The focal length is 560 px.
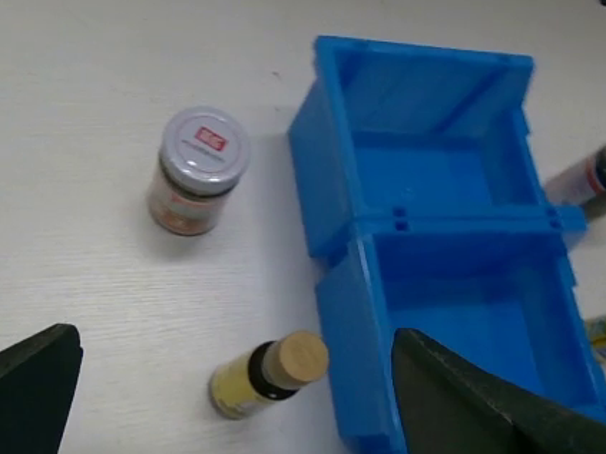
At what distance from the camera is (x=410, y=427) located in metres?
0.13

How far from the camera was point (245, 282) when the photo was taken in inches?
18.11

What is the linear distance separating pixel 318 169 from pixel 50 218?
0.21 metres

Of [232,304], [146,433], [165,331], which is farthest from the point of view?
[232,304]

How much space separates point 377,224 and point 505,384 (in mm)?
291

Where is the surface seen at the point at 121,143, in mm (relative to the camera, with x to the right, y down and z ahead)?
(-154, -70, 470)

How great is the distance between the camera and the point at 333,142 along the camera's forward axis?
1.379ft

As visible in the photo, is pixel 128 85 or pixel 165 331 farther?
pixel 128 85

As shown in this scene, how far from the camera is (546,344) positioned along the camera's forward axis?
1.701 feet

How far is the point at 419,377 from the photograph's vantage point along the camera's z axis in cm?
12.5

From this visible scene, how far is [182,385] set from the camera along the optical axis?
40.9cm

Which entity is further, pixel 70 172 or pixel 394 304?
pixel 394 304

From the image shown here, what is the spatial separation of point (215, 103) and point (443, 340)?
11.60 inches

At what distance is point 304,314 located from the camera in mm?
468

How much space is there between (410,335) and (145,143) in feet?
1.28

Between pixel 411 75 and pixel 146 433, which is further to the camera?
pixel 411 75

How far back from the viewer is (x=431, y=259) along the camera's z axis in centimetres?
46.6

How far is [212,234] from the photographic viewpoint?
1.533 ft

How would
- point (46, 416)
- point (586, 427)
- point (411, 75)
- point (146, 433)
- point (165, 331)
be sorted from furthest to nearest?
point (411, 75)
point (165, 331)
point (146, 433)
point (46, 416)
point (586, 427)

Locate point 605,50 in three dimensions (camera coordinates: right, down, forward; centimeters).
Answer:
(37.6, -21.8, 75.5)

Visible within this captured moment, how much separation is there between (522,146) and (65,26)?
0.43 m

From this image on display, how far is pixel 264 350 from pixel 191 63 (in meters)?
0.31

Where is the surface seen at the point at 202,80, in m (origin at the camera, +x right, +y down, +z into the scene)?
(-0.093, -0.134, 0.524)
